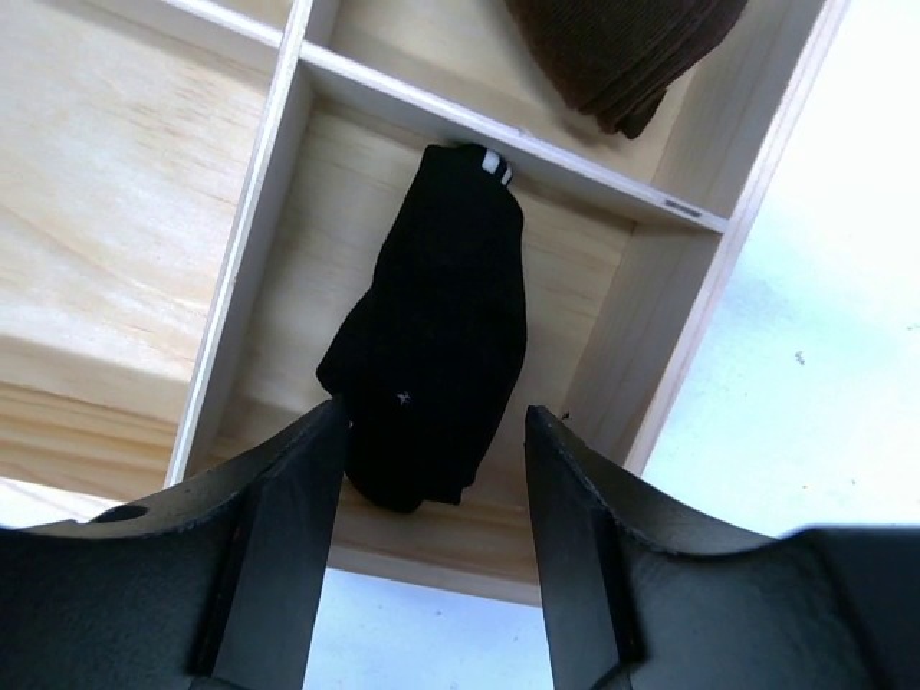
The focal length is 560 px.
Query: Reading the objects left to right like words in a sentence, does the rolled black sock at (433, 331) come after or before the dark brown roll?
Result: before
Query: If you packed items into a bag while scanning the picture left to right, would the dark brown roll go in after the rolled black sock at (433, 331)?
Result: yes
